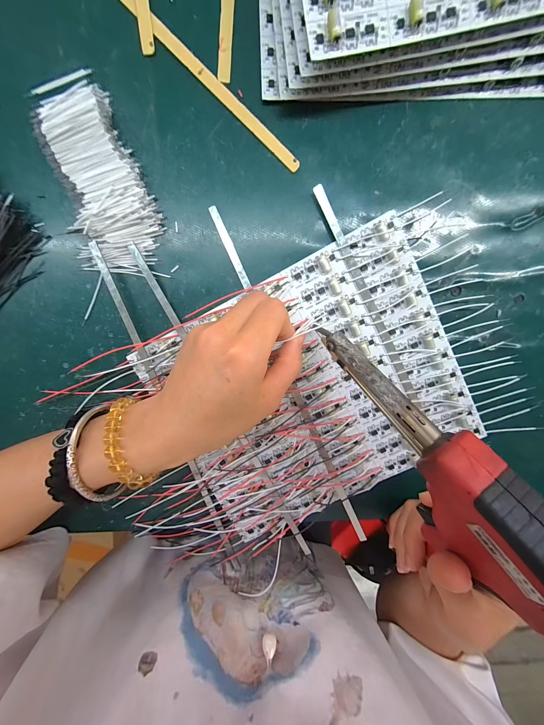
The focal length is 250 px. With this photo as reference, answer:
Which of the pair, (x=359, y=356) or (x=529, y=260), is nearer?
(x=359, y=356)

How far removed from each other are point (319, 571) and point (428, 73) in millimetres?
430

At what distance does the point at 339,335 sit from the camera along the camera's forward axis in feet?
0.553

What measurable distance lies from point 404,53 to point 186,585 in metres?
0.409

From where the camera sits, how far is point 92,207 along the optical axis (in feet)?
0.587

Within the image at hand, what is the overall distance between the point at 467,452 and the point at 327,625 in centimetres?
19.7

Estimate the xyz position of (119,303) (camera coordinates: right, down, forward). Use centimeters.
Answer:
(-11.6, -4.5, 19.2)

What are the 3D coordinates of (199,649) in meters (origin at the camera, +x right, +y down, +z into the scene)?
(-0.049, 0.194, 0.171)

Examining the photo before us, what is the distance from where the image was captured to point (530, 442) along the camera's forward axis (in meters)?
0.220

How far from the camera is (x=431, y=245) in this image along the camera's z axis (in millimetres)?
188

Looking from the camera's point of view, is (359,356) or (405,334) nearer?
(359,356)

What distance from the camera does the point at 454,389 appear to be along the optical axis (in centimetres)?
20.5

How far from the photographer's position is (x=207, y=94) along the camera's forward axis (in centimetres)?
17.5

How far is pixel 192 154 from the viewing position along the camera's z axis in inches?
7.22

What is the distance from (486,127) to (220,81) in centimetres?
19.1

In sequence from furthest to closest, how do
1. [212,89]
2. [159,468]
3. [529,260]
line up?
[529,260] → [212,89] → [159,468]

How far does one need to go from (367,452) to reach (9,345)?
1.021 ft

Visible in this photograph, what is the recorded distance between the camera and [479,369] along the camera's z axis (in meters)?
0.201

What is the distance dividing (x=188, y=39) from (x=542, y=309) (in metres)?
0.324

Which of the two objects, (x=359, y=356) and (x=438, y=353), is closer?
(x=359, y=356)

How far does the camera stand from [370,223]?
0.612ft

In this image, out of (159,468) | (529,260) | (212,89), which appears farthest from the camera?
(529,260)

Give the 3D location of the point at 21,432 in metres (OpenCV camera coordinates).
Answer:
(-0.214, 0.060, 0.215)
